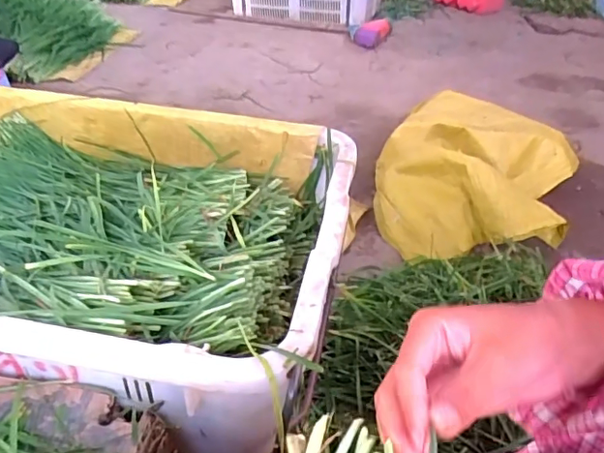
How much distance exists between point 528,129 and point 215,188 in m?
0.880

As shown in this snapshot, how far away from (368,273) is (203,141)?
43.5 cm

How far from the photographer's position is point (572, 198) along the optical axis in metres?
1.330

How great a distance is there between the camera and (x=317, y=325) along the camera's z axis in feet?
1.596

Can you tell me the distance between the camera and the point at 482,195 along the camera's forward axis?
113.8cm

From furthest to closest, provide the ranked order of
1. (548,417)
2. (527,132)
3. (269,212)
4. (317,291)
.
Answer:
(527,132), (269,212), (317,291), (548,417)

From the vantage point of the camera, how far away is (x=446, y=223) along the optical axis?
45.65 inches

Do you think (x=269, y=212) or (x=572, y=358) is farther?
(x=269, y=212)

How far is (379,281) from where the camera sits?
0.999 m

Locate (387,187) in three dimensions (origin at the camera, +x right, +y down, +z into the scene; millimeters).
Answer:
(192, -88, 1206)

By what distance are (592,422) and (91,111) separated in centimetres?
80.4

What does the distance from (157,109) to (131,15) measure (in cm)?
160.9

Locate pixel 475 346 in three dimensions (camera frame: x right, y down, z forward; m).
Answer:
(0.078, 0.054, 0.242)

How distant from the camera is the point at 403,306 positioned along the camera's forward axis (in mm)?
906

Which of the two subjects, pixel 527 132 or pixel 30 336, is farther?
pixel 527 132

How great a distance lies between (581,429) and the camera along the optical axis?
26.4 cm

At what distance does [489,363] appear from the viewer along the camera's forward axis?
235mm

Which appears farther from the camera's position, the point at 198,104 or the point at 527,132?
the point at 198,104

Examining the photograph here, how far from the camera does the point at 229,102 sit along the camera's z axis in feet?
5.689

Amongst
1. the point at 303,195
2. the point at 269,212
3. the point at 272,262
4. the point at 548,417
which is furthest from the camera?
the point at 303,195

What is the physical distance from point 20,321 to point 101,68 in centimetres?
154.6

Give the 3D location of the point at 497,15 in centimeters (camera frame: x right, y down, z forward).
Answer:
(88.3, -95.3, 243.9)

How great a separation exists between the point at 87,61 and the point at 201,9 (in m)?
0.659
